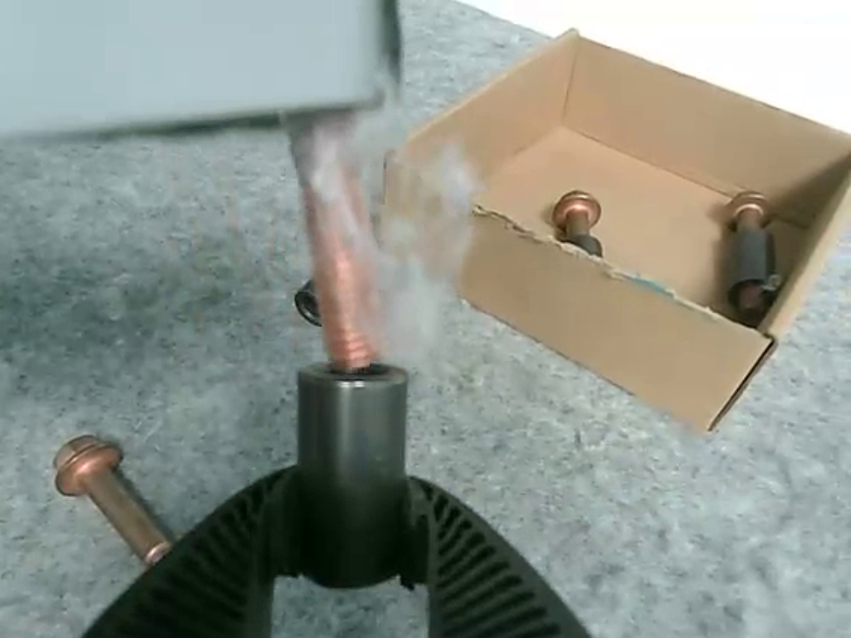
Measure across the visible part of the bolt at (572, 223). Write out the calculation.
Physical size ~ 1.7 cm
Edge pixels: (555, 224), (596, 223)
Apparent size = sqrt((596 - 555)**2 + (224 - 223)**2) = 41 px
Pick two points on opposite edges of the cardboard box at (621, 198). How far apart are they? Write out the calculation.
Physical size ~ 15.1 cm
Edge pixels: (456, 106), (804, 300)
Apparent size = sqrt((804 - 456)**2 + (300 - 106)**2) = 398 px
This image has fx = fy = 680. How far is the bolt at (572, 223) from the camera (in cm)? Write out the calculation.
Distance = focal length * physical size / apparent size = 680 * 1.7 / 41 = 28.2 cm
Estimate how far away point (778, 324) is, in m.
0.206
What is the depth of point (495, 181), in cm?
33.3
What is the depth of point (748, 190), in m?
0.328
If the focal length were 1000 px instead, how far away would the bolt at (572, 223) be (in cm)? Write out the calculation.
Distance = focal length * physical size / apparent size = 1000 * 1.7 / 41 = 41.5 cm
